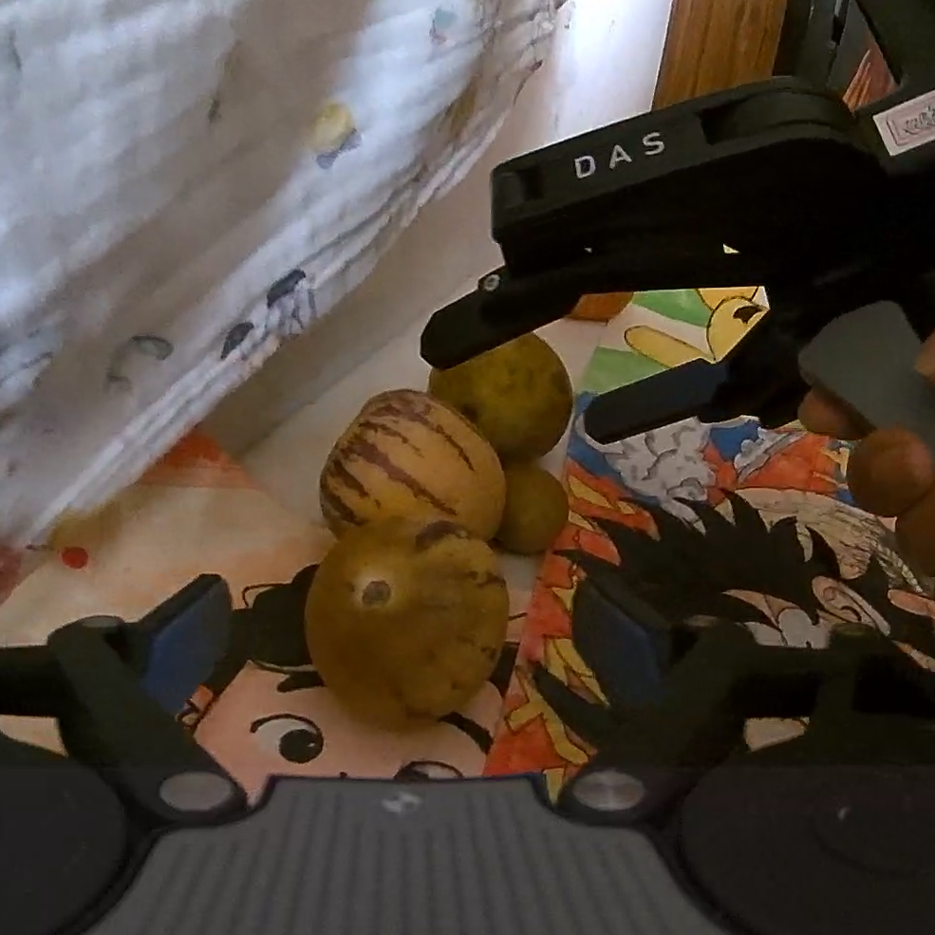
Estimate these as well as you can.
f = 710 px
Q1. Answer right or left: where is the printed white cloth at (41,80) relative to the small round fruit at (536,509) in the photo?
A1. left

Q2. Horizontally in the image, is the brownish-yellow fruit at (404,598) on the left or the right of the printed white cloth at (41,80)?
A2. right

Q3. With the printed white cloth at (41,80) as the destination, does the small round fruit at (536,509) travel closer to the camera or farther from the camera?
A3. closer

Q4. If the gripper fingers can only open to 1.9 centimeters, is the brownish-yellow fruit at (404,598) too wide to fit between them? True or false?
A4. true

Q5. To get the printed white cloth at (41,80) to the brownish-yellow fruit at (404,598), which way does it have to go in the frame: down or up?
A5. down

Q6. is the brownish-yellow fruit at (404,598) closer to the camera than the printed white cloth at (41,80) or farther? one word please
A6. farther

